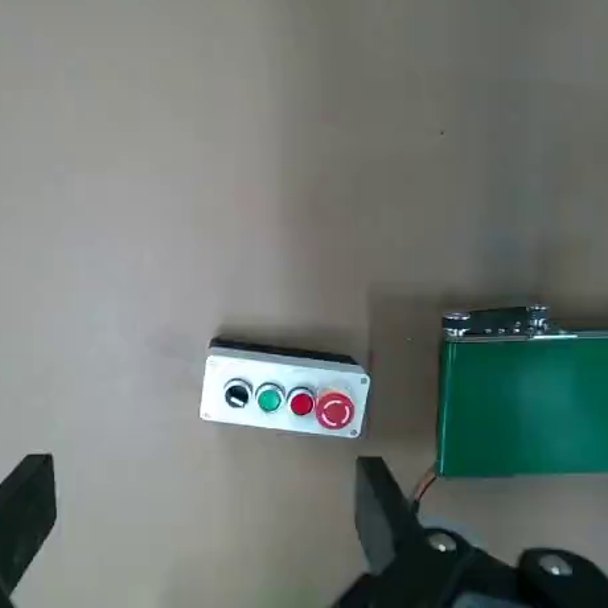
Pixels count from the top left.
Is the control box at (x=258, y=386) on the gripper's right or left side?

Pretty sure it's right.

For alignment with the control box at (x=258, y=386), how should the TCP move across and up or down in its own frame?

Shift 2.5 centimetres right and 8.7 centimetres down.

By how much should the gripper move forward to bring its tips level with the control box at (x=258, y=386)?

Roughly 36.4 centimetres ahead of the tips.

